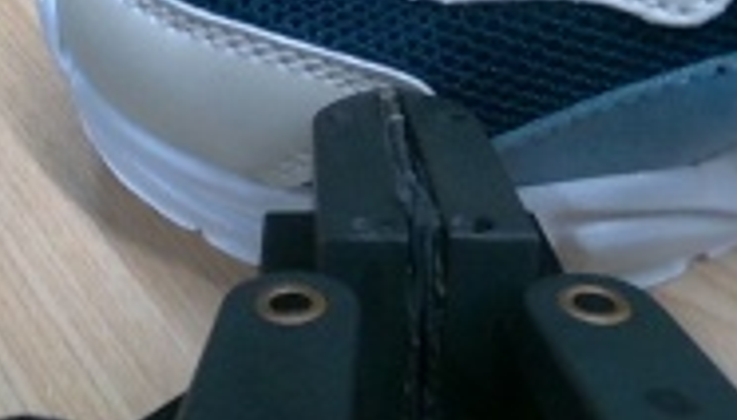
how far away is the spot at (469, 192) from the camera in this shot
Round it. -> 8 centimeters.
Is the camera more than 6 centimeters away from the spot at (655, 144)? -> Yes.
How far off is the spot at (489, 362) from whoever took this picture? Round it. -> 8 centimeters.
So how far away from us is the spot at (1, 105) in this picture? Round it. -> 15 centimeters.
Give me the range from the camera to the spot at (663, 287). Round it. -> 14 centimeters.
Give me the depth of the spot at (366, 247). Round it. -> 8 centimeters.
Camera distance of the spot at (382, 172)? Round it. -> 8 centimeters.
